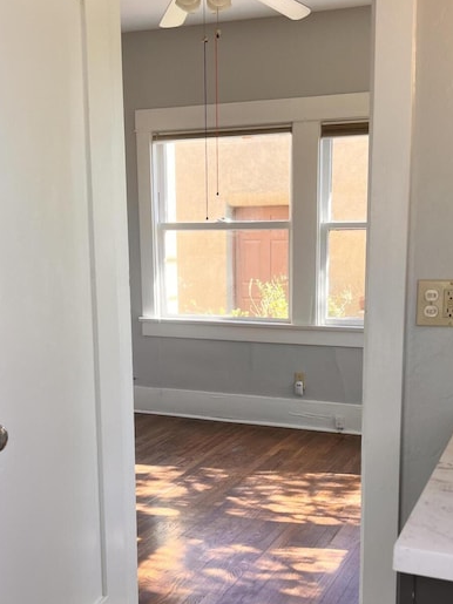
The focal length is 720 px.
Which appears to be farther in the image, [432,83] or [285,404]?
[285,404]

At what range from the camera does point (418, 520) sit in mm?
1040

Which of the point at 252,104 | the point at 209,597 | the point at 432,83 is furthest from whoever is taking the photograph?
the point at 252,104

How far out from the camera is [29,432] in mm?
1626

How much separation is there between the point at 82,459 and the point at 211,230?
11.2 feet

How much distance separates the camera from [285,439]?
466 cm

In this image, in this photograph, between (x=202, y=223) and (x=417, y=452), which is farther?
(x=202, y=223)

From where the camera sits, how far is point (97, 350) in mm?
1955

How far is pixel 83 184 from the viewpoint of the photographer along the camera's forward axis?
1876 mm

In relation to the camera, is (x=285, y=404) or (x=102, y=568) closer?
(x=102, y=568)

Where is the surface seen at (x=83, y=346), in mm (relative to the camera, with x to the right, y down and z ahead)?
(-374, 118, 1885)

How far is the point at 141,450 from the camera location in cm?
444

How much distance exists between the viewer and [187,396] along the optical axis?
17.1 ft

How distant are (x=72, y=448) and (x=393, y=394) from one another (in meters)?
0.83

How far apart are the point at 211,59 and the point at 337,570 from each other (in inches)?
138

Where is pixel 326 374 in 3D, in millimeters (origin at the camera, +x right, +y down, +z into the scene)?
(676, 492, 4803)

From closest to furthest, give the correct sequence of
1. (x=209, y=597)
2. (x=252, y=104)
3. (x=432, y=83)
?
(x=432, y=83), (x=209, y=597), (x=252, y=104)

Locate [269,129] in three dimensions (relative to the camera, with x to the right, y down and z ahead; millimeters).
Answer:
(286, -1140, 4869)

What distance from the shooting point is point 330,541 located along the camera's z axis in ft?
10.1

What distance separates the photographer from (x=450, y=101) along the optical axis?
1.74 meters

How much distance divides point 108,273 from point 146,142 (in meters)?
3.37

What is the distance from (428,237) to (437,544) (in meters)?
0.99

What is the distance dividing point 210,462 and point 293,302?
130cm
